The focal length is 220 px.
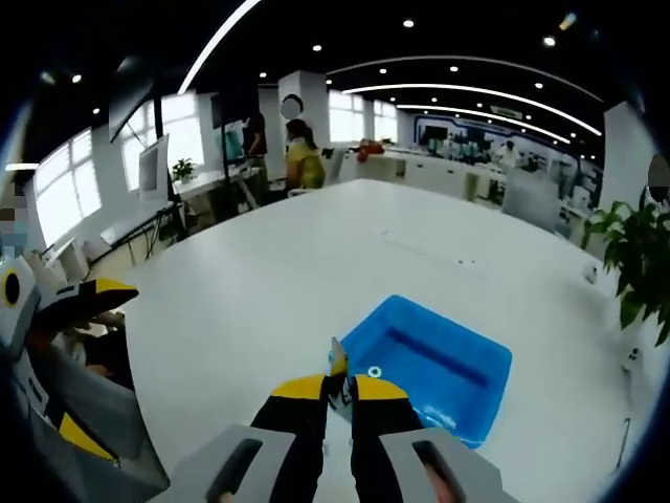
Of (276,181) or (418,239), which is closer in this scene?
(418,239)

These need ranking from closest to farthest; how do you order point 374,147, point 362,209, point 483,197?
1. point 362,209
2. point 374,147
3. point 483,197

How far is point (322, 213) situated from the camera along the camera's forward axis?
67.9 cm

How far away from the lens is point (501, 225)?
61.3cm

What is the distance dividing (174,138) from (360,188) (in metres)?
4.032

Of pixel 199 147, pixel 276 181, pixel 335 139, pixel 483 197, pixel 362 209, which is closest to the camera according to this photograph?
pixel 362 209

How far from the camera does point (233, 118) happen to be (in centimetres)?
132.2

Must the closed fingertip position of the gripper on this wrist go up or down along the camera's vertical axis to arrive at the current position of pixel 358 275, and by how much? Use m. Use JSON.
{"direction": "up", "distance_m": 0.047}

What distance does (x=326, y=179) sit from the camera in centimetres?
183.7

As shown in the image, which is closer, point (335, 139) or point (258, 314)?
point (258, 314)

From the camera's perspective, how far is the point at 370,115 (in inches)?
200.05

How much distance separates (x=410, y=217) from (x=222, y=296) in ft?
1.818

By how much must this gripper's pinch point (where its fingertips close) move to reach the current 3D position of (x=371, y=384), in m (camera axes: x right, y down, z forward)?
(0.011, -0.008, -0.035)

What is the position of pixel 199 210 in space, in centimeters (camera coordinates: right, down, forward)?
(-173.6, -70.8, 231.8)

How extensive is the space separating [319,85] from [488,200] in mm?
4002

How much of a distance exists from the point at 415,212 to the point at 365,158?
247.2cm

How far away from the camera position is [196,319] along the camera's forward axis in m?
0.305

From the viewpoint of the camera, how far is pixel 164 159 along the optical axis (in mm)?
486

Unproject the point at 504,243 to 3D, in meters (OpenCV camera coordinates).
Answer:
(0.470, -0.065, 0.497)

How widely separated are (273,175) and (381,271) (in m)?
4.505

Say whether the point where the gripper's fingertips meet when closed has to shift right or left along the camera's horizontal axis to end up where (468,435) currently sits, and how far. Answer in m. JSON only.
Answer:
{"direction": "right", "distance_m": 0.113}

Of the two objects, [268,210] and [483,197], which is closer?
[268,210]

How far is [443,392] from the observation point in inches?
7.85

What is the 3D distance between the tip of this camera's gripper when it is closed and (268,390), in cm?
14.5

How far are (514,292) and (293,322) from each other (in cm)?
40.9

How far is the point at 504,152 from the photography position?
333.9cm

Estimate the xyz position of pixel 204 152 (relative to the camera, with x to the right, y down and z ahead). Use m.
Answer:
(-2.565, -2.195, 3.275)
